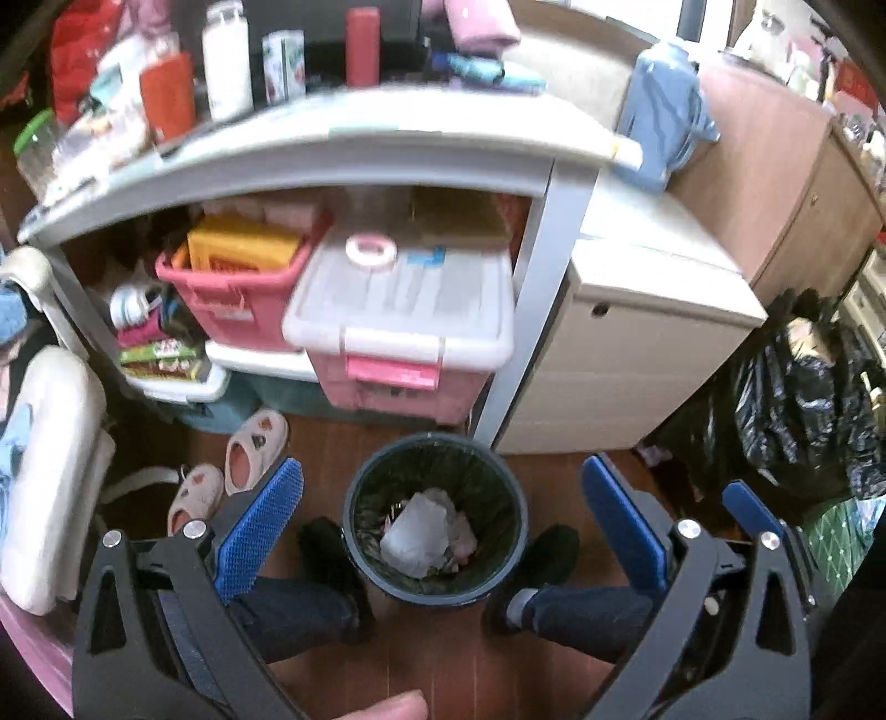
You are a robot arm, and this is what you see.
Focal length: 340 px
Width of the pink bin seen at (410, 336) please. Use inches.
~10.0 in.
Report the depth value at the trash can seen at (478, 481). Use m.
~0.567 m.
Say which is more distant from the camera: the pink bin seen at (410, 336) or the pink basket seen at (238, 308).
The pink basket.
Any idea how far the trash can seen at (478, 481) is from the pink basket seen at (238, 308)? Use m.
~0.478 m.
